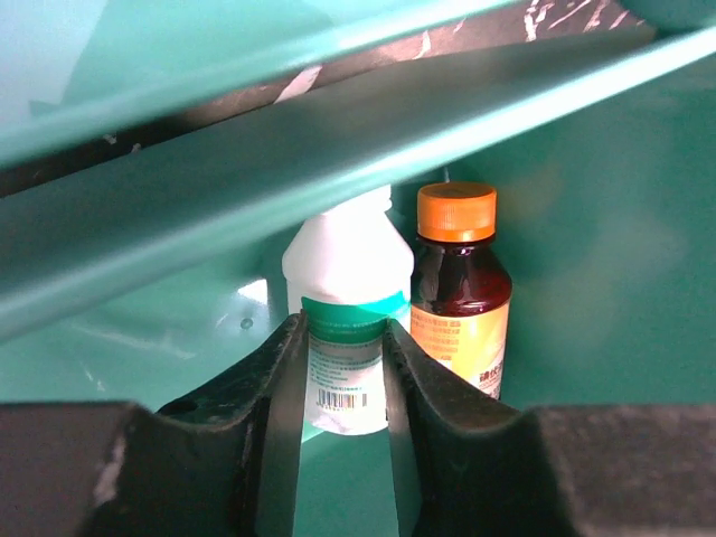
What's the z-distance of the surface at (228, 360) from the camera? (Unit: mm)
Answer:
Roughly 178 millimeters
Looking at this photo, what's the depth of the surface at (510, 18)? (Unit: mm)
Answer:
Roughly 172 millimeters
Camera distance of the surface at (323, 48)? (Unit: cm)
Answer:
Roughly 15.0 centimeters
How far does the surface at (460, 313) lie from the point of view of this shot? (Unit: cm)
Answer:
Roughly 15.4 centimeters
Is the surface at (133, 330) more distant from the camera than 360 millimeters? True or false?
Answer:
False
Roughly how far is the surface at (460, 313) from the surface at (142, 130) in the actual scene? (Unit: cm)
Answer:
Roughly 12.1 centimeters
